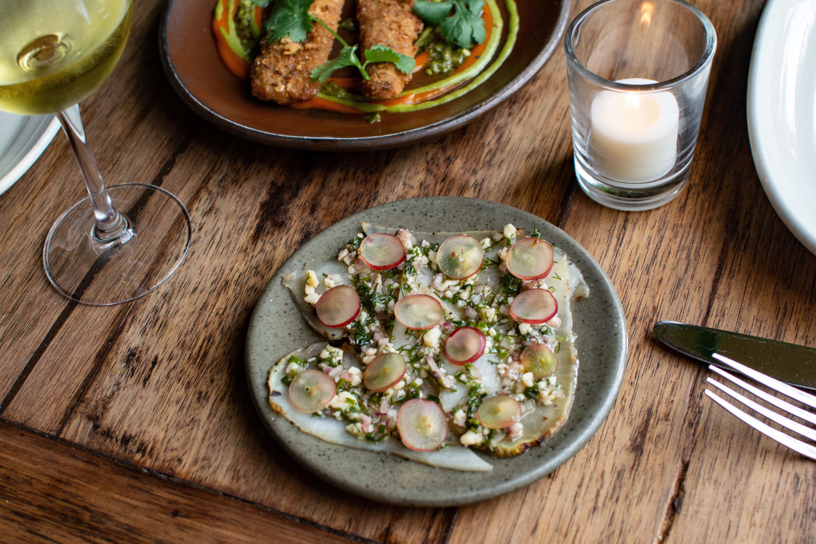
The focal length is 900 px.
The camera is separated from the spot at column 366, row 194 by 47.6 centimetres.
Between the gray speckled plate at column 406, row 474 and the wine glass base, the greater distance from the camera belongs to the wine glass base.
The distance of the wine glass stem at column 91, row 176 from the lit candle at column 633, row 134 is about 25.6 centimetres.
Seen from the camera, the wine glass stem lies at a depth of 43.0 centimetres.
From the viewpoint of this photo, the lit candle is 40.9 centimetres away.
